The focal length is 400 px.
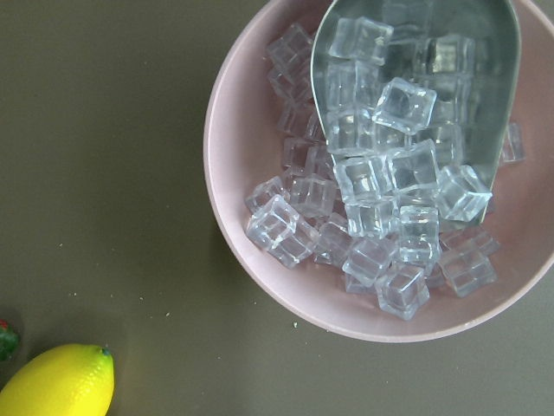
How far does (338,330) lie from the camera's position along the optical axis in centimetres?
21.3

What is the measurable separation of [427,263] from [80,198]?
0.833 feet

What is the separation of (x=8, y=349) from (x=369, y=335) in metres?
0.268

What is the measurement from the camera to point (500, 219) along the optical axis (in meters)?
0.253

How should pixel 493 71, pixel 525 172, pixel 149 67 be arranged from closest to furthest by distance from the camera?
pixel 493 71, pixel 525 172, pixel 149 67

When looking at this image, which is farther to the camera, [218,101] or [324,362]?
[324,362]

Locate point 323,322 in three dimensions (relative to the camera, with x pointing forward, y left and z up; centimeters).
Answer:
(21.3, -2.4, -6.2)

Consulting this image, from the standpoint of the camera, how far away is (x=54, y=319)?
0.314 m

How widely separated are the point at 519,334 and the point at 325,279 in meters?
0.170

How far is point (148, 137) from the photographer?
0.305 m

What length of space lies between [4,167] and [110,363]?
0.171m

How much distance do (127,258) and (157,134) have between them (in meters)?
0.099

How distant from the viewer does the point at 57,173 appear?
30.8 centimetres

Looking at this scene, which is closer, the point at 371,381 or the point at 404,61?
the point at 404,61

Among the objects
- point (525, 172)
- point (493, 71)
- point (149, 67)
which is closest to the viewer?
point (493, 71)

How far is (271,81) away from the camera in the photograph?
25.6 centimetres

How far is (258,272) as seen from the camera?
0.215m

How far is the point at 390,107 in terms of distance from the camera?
0.208 meters

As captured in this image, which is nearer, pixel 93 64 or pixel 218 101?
pixel 218 101

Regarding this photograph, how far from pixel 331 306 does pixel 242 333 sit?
0.105 m

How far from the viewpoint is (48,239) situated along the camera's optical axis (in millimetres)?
311

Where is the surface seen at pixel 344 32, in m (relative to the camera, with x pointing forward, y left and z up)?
(0.208, -0.034, 0.091)

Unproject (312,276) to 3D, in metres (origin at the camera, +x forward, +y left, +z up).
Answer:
(0.261, -0.022, -0.045)
